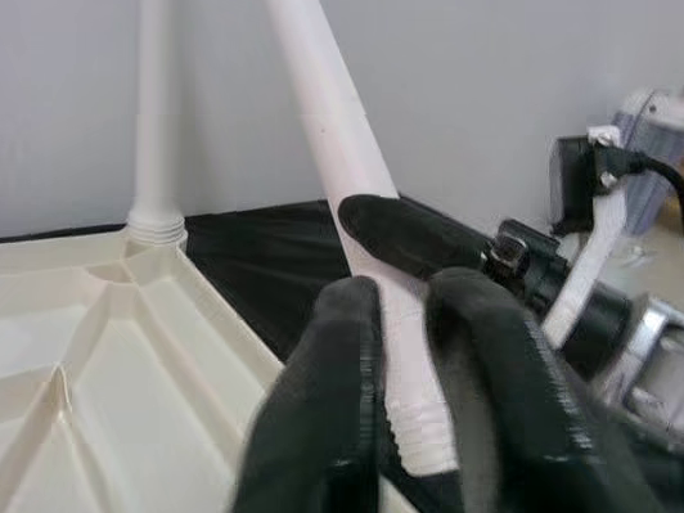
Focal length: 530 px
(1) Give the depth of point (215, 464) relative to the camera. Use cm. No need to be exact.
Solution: Approximately 31 centimeters.
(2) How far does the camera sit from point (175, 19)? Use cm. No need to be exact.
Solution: Around 43 centimeters.
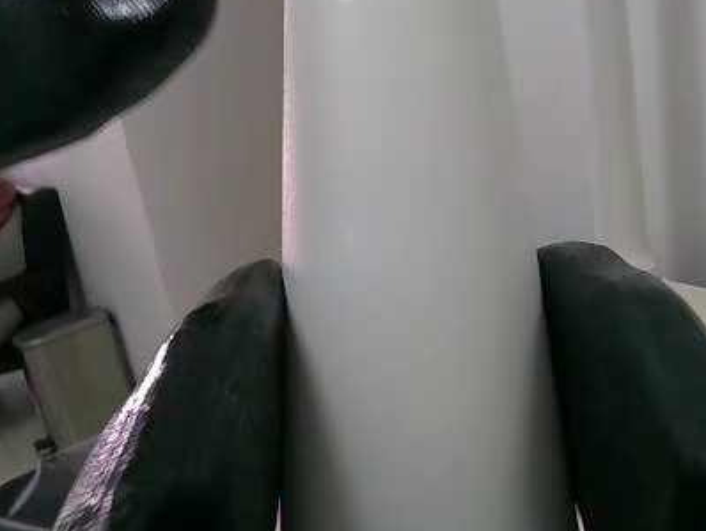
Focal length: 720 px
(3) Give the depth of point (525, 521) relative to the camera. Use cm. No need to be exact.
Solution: Approximately 7 centimeters.
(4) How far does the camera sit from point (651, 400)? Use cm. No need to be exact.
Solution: Around 6 centimeters.
